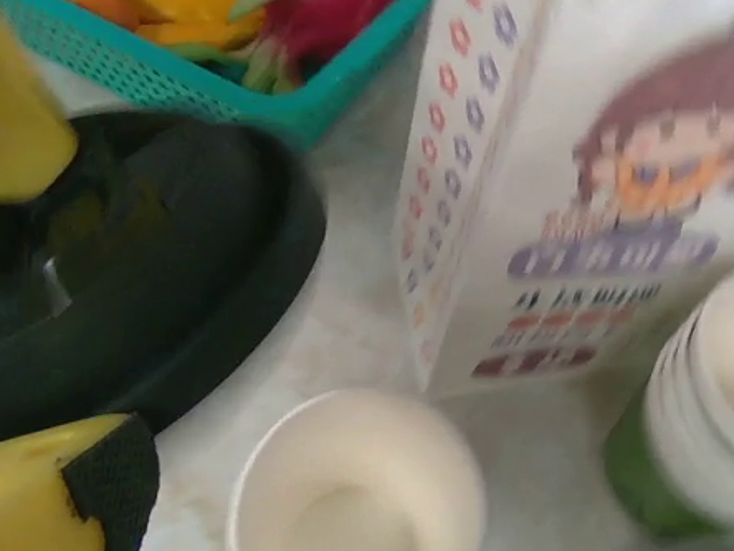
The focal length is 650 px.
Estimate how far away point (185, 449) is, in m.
0.329
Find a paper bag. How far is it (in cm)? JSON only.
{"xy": [710, 45], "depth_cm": 18.6}
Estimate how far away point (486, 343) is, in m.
0.320
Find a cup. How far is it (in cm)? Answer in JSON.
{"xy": [361, 492], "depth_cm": 33.1}
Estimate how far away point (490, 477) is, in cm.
35.0
